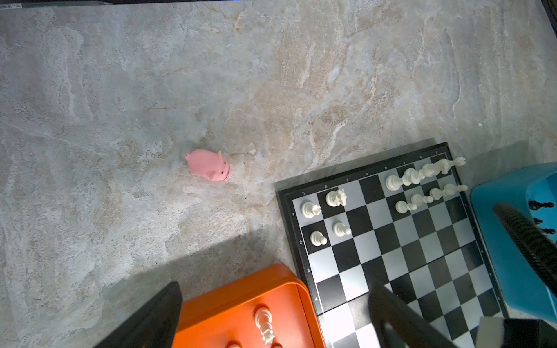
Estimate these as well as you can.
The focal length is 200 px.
<question>A bar sliding in from the right side of the image would reach which one last, the pink pig toy or the white pawn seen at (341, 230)?</question>
<answer>the pink pig toy</answer>
<question>If you tore the picture into two strips with a vertical tear separating the pink pig toy from the white pawn, which strip would the white pawn be on, the left or right strip?</question>
<answer>right</answer>
<question>After mirroring the image top-to-bottom, which would appear higher, the white pawn or the pink pig toy?</question>
<answer>the white pawn</answer>
